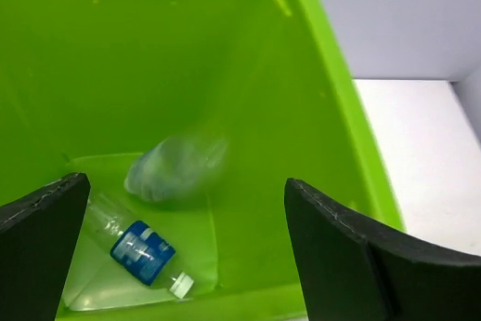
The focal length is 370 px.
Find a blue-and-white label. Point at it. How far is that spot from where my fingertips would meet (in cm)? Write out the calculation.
Where the fingertips would meet: pixel (183, 183), depth: about 14.9 cm
Blue-and-white label: pixel (141, 251), depth: about 48.9 cm
Ahead = object depth - fingertip depth = 48.9 - 14.9 = 34.0 cm
Right of the fingertips: about -7.1 cm
Down from the fingertips: about 12.9 cm
Straight-line distance = sqrt(ahead^2 + right^2 + down^2) = sqrt(34.0^2 + (-7.1)^2 + 12.9^2) = 37.1 cm
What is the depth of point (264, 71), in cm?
37.1
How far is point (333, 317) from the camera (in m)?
0.094
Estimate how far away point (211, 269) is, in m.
0.549
